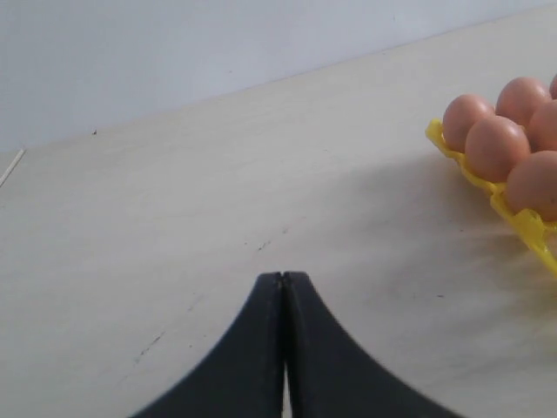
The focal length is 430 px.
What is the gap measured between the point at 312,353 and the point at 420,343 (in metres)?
0.219

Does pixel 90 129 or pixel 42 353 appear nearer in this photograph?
pixel 42 353

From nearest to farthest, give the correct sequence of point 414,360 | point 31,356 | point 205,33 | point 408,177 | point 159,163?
point 414,360
point 31,356
point 408,177
point 159,163
point 205,33

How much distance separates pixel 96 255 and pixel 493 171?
1.147 ft

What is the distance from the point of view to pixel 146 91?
64.1 cm

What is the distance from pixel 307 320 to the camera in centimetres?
8.9

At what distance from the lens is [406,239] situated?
33.6 cm

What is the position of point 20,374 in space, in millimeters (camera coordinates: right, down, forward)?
(-188, 136, 318)

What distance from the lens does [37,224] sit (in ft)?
1.569

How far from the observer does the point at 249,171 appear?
0.466 m

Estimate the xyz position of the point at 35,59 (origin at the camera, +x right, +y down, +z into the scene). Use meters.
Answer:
(-0.330, -0.178, 0.591)

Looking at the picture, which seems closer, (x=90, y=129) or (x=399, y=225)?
(x=399, y=225)

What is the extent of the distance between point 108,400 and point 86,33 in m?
0.479

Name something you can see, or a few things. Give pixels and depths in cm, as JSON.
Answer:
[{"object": "tray", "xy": [522, 226], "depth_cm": 27.3}]

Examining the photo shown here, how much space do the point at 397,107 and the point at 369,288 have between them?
274 millimetres

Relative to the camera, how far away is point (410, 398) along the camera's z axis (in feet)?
0.205

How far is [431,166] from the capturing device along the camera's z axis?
0.401 metres

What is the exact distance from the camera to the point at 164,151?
0.555m
